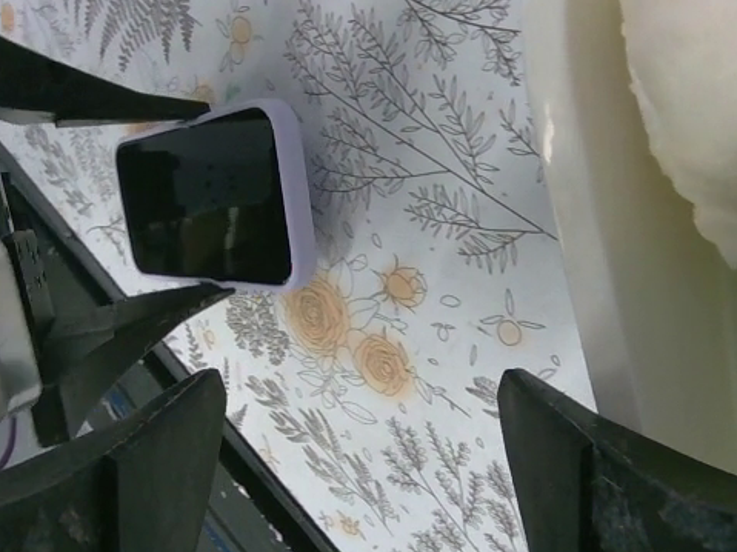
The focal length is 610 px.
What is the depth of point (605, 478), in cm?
8.5
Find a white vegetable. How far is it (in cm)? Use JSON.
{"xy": [736, 17], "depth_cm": 6.9}
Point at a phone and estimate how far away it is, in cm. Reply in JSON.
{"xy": [213, 185], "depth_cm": 25.8}
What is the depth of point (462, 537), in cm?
25.4
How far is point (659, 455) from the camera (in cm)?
9.0
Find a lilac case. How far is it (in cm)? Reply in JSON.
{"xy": [282, 116], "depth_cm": 22.6}
